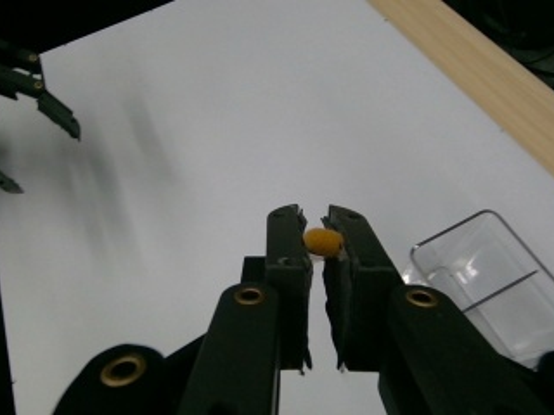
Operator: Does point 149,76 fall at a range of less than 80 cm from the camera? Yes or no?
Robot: yes
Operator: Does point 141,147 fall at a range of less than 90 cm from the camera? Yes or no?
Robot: yes
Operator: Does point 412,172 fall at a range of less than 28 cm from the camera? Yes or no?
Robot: no
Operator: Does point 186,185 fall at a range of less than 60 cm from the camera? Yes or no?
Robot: yes
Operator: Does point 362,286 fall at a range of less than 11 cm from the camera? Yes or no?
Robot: yes
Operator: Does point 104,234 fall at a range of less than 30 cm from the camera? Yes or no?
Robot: no
